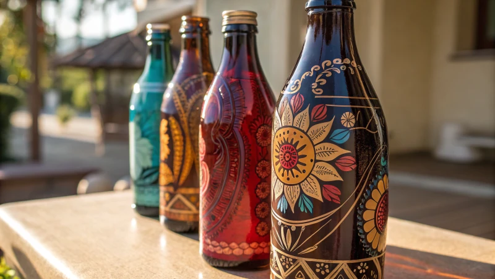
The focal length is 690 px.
### For this image, determine the depth of the gold bottle cap at x=239, y=17. Measure in inches. Roughly is fine.
Measured from the camera, the gold bottle cap at x=239, y=17 is 25in away.

### What is the depth value of pixel x=340, y=55, in inches? Roughly is fine.
Relative to the camera, pixel x=340, y=55 sits at a depth of 23in.

### Looking at this photo, what's the depth of the glass bottle at x=236, y=152, in inches? Roughly is fine.
The distance between the lens and the glass bottle at x=236, y=152 is 25in.

### What's the depth to the blue glass bottle at x=149, y=121, in inches? Roughly is fine.
The depth of the blue glass bottle at x=149, y=121 is 32in.

### At what distance from the camera does pixel x=210, y=225 appear, in inches? Roughly is fine.
Looking through the camera, pixel x=210, y=225 is about 26in away.

